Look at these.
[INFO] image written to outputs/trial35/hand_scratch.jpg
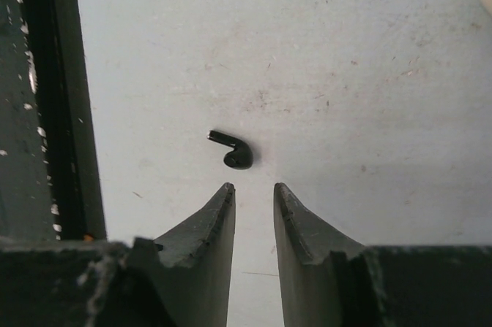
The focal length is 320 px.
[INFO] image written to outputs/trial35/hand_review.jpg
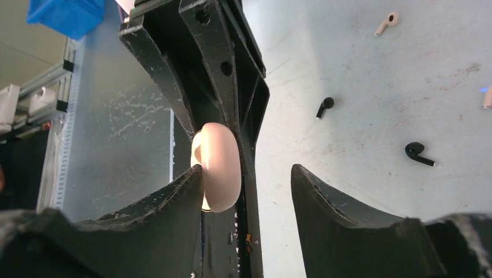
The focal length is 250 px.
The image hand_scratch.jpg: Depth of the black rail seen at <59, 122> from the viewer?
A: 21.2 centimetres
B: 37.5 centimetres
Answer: A
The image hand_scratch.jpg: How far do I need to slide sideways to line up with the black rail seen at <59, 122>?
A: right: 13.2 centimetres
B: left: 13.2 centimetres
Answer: B
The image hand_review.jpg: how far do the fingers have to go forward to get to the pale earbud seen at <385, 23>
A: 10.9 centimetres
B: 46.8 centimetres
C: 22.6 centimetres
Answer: C
